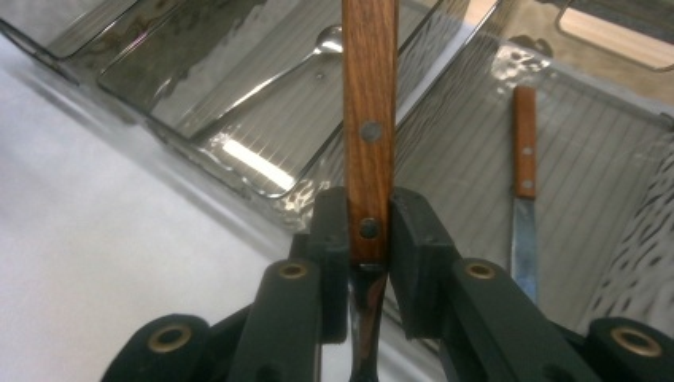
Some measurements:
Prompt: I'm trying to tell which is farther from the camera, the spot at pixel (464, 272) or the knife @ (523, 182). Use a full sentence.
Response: Of the spot at pixel (464, 272) and the knife @ (523, 182), the camera is farther from the knife @ (523, 182).

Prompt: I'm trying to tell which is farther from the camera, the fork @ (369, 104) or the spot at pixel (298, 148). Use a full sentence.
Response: Of the fork @ (369, 104) and the spot at pixel (298, 148), the camera is farther from the spot at pixel (298, 148).

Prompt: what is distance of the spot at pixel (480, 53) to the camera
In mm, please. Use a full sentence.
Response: In this image, the depth of the spot at pixel (480, 53) is roughly 260mm.

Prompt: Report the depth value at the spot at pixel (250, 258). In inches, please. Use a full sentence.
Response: Measured from the camera, the spot at pixel (250, 258) is 10in away.

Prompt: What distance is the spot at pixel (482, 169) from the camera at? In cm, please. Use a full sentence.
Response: Looking through the camera, the spot at pixel (482, 169) is about 26cm away.

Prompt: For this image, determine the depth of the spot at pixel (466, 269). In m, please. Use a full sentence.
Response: The distance between the lens and the spot at pixel (466, 269) is 0.07m.

